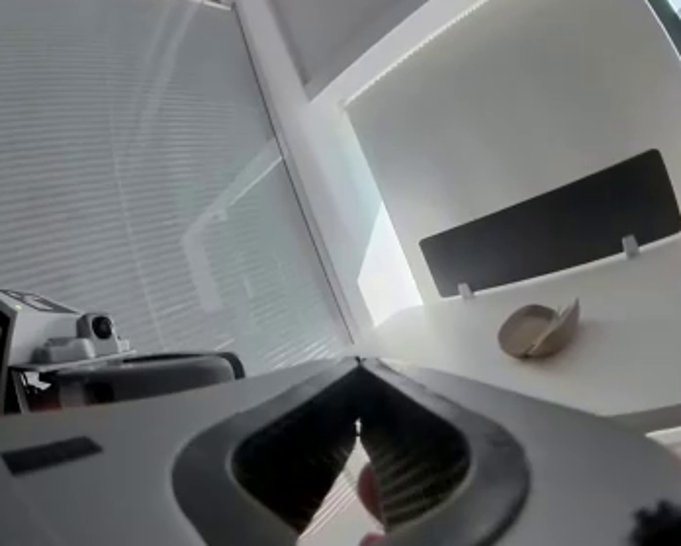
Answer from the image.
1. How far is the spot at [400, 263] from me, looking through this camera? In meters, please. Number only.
1.310
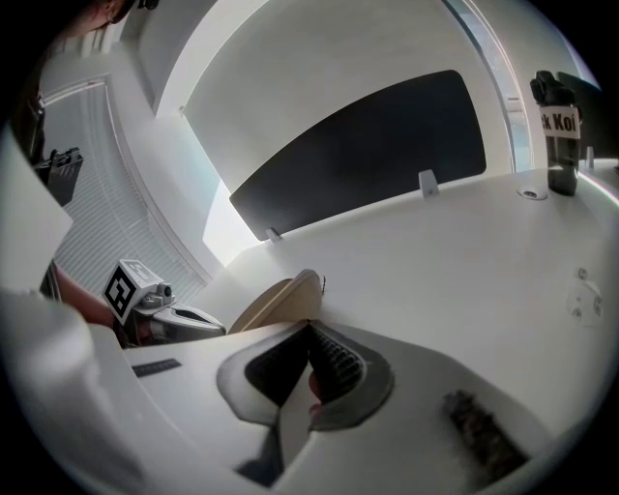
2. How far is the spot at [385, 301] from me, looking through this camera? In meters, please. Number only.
0.158
